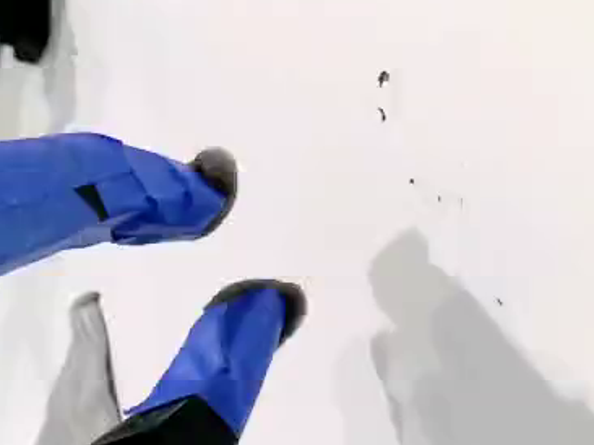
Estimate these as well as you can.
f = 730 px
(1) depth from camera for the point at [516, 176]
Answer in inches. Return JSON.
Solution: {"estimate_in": 4.7}
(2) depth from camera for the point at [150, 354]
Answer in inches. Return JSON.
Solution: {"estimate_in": 9.9}
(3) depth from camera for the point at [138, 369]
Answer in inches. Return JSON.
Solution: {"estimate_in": 10.3}
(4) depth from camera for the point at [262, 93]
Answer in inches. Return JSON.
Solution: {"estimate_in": 7.9}
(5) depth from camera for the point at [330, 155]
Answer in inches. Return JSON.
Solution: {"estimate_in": 6.6}
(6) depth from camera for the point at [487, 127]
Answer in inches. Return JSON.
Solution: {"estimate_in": 4.9}
